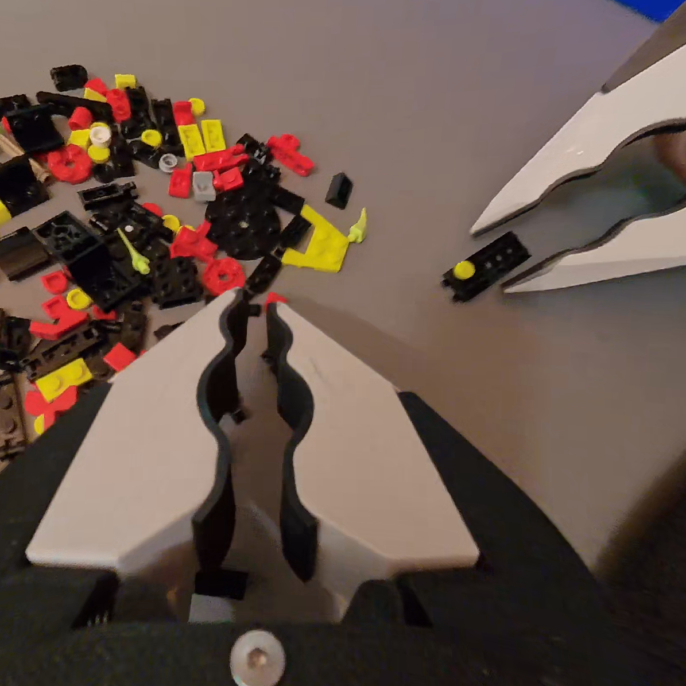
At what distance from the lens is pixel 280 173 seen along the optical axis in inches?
7.90

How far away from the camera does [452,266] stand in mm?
225

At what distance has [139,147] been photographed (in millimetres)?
177

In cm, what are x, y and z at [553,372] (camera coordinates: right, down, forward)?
(9.1, 1.3, 22.7)

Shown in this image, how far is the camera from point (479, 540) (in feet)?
0.233

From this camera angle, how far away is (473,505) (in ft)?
0.251

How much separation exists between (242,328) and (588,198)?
0.234 metres

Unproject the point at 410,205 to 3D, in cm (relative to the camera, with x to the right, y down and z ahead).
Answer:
(2.9, -6.6, 22.8)

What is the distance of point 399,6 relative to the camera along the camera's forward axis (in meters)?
0.271

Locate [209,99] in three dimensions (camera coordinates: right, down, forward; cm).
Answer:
(-6.2, -11.2, 20.4)

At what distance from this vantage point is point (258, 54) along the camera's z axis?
0.223m

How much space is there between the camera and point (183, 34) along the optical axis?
0.209 metres

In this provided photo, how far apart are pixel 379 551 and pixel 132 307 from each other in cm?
13.0

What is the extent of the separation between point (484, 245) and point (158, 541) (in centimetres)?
21.1

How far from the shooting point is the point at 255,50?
22.3 cm
